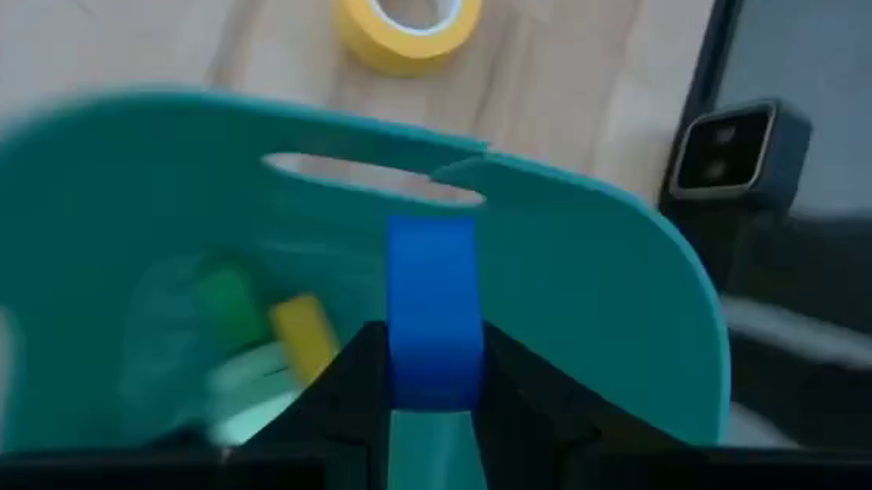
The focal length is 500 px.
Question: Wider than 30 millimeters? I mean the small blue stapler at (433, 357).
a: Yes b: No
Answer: b

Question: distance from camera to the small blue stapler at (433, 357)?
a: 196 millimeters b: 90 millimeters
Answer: b

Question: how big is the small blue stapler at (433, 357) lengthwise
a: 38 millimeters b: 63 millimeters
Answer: a

